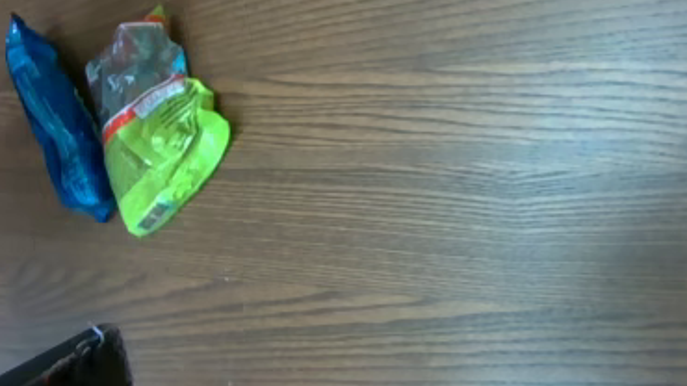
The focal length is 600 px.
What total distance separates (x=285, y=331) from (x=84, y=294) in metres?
0.206

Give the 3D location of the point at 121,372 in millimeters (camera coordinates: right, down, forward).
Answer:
(-35, 28, 104)

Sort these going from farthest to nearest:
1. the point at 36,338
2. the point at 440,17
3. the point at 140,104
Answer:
the point at 36,338 > the point at 140,104 > the point at 440,17

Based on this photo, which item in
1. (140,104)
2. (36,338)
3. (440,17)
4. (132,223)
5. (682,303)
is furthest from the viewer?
(36,338)

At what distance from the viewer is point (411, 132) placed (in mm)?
432

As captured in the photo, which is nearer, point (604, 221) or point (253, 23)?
point (604, 221)

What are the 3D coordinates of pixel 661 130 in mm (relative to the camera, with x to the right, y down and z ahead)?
(201, -39, 357)

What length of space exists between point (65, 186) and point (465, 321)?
34.5 centimetres

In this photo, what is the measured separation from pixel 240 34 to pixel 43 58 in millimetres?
178

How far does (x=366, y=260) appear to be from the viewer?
453 millimetres

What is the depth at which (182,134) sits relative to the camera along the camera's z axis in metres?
0.475

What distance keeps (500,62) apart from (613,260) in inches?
5.96

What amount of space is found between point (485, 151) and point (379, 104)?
3.40 inches

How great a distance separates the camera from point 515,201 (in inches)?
15.81

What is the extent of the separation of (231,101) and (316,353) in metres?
0.210

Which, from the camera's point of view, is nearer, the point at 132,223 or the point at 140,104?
the point at 140,104

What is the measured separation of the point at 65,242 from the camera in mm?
584

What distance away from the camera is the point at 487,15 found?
1.318ft

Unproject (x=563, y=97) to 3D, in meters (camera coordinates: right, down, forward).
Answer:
(0.146, -0.063, 0.383)

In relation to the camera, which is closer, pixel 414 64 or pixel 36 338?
pixel 414 64

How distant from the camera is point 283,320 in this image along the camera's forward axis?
0.487 m

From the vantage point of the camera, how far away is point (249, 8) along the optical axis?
48.7cm

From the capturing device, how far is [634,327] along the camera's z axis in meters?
0.372
